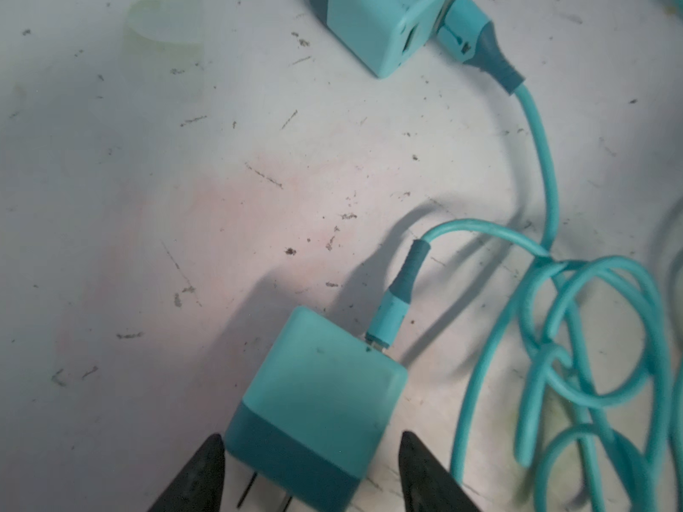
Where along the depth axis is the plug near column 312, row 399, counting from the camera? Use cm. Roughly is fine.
approx. 8 cm
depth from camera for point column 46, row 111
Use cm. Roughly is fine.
approx. 11 cm
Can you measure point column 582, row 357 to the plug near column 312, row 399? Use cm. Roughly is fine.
approx. 10 cm
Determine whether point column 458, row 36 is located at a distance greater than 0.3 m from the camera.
no
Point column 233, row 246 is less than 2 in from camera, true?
no
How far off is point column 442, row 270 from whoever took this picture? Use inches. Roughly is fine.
approx. 5 in
